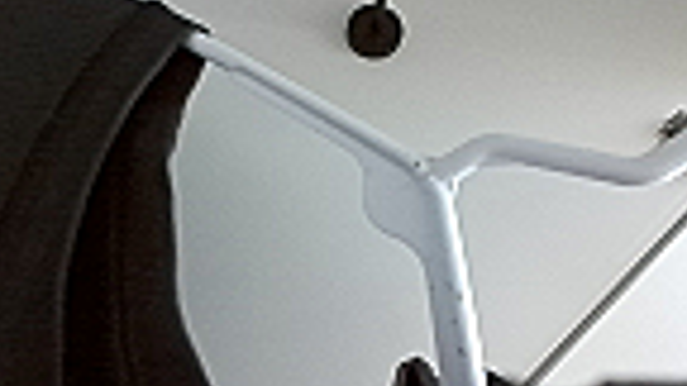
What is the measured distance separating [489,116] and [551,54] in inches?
2.57

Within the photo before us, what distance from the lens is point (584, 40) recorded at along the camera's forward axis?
0.300 metres

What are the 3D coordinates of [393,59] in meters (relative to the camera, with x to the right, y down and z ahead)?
(0.035, -0.094, 0.300)

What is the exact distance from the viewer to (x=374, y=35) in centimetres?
29.9

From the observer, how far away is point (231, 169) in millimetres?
300

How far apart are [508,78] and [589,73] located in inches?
2.30

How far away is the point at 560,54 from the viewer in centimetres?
29.9

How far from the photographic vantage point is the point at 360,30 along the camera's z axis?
29.9cm

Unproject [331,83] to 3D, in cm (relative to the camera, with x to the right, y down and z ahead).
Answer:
(-0.8, -7.7, 30.2)

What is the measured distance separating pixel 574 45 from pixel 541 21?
29 millimetres

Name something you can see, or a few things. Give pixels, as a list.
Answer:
- pale hanger (422,193)

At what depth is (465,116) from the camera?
0.293 meters

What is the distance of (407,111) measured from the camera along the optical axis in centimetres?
29.3

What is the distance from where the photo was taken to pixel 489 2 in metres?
0.306

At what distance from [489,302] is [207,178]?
21.1cm
